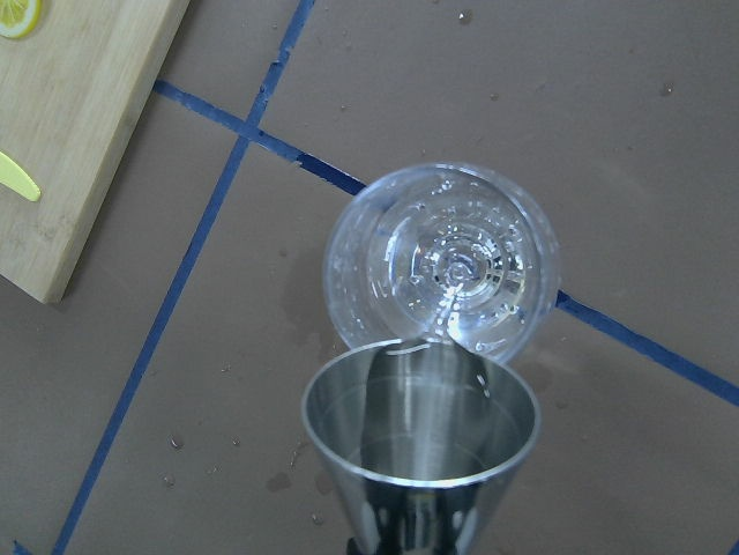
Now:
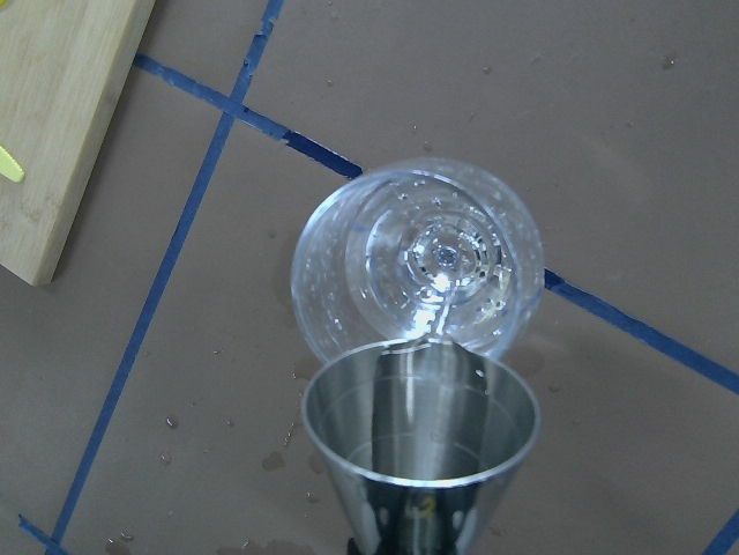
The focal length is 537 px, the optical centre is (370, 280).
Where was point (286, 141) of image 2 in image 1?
[300, 163]
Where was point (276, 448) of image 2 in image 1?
[282, 468]
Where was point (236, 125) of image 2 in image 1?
[250, 147]
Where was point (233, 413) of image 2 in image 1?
[240, 432]
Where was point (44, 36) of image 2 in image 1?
[68, 62]
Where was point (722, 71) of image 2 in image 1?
[717, 97]
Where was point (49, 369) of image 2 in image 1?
[54, 388]
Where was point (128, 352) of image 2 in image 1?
[135, 370]
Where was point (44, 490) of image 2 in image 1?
[42, 514]
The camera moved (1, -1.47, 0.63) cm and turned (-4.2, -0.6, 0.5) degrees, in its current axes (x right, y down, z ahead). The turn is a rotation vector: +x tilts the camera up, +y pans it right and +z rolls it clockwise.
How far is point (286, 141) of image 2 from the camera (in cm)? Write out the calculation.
Match in image 1: (300, 163)
Lens distortion: small
With the camera's turn undone = (300, 163) rotated by (4.2, 0.6, -0.5) degrees = (303, 122)
Disparity in y = 122 - 141 = -19 px
Pixels from centre = 122 - 280 = -158 px
Depth = (focal length * move down - pixels from centre * move ahead) / disparity = (537 * (-1.47) - (-158) * 0.63) / (-19) = (-789.39 - (-99.54)) / (-19) = -689.85 / (-19) = 36.3 cm
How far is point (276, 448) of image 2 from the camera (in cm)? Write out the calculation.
Match in image 1: (282, 468)
Lens distortion: small
With the camera's turn undone = (282, 468) rotated by (4.2, 0.6, -0.5) degrees = (291, 425)
Disparity in y = 425 - 448 = -23 px
Pixels from centre = 425 - 280 = 145 px
Depth = (focal length * move down - pixels from centre * move ahead) / disparity = (537 * (-1.47) - 145 * 0.63) / (-23) = (-789.39 - 91.35) / (-23) = -880.74 / (-23) = 38.3 cm
